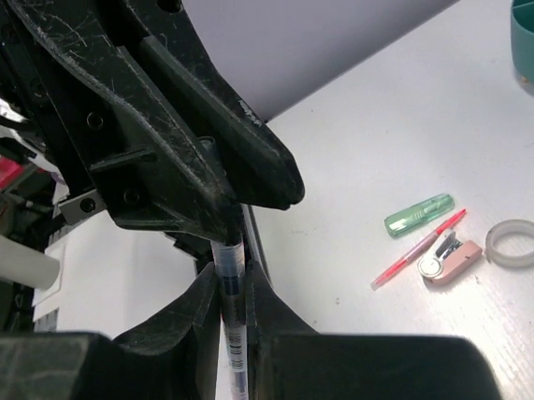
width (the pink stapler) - 4.2 cm
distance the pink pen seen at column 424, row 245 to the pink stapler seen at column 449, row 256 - 4.1 cm
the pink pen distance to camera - 44.3 cm
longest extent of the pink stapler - 6.1 cm
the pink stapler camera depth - 40.5 cm
